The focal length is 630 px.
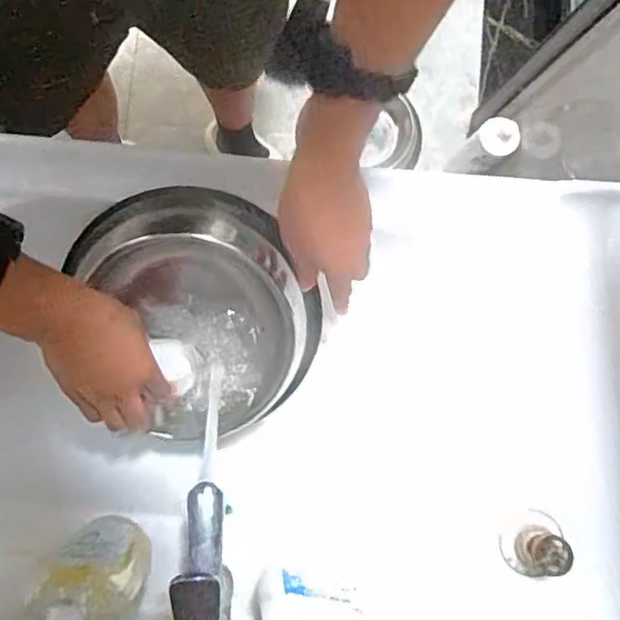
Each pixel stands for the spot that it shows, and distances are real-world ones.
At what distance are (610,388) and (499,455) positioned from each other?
0.123 metres

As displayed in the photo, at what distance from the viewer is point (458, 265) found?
2.343 ft

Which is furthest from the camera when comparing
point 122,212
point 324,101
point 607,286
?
point 607,286

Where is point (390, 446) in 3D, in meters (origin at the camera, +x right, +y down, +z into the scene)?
(0.079, 0.140, 0.688)

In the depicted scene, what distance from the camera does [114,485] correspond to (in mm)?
671

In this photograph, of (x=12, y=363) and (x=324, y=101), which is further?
(x=12, y=363)

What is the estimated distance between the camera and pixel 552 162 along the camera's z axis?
1195mm

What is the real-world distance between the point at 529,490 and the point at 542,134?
0.739 m

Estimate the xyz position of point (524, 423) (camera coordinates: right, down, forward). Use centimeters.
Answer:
(20.9, 11.1, 67.7)

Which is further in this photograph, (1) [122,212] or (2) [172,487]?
(2) [172,487]

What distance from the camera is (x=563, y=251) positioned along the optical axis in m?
0.678

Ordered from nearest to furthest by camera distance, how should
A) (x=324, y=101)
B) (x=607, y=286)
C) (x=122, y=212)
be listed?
(x=324, y=101) → (x=122, y=212) → (x=607, y=286)

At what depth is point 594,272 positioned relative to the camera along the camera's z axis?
670mm

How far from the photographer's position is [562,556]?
60.4 cm

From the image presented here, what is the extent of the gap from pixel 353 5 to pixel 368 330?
39.5 centimetres

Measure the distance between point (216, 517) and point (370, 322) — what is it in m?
0.310

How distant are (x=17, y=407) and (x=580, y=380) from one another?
56.9 cm

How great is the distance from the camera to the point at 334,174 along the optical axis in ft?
1.568

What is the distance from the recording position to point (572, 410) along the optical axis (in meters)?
0.667

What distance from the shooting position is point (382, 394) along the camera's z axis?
0.707m

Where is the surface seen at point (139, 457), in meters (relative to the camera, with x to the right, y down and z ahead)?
(-0.192, 0.162, 0.688)

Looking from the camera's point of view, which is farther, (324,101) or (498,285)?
(498,285)

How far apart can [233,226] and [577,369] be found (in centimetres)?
36.9
